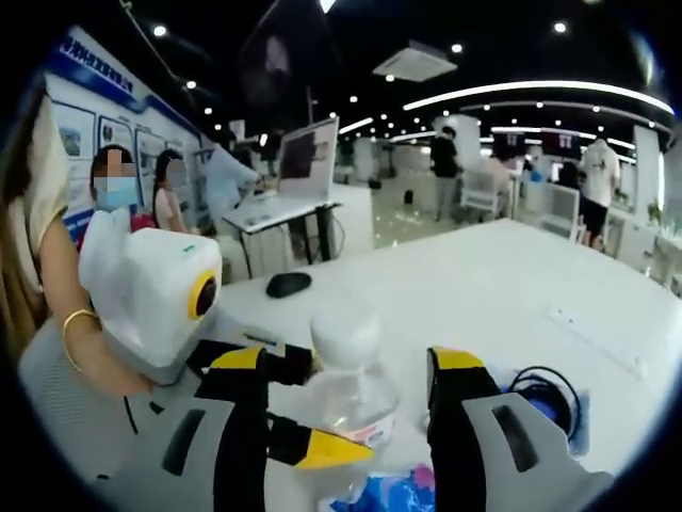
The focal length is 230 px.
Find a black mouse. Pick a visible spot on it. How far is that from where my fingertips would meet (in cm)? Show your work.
Where the fingertips would meet: pixel (364, 344), depth ~ 12.8 cm
Black mouse: pixel (290, 283), depth ~ 45.6 cm
Ahead = object depth - fingertip depth = 45.6 - 12.8 = 32.8 cm
Right of the fingertips ~ -12.5 cm
Down from the fingertips ~ 0.8 cm
Distance = sqrt(ahead**2 + right**2 + down**2) = sqrt(32.8**2 + (-12.5)**2 + 0.8**2) = 35.1 cm
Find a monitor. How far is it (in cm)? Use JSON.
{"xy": [309, 148], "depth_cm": 65.0}
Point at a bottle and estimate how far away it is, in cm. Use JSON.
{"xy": [354, 397], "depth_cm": 10.1}
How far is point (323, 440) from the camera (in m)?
0.09
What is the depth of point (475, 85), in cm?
252.0
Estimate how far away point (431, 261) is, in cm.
53.8
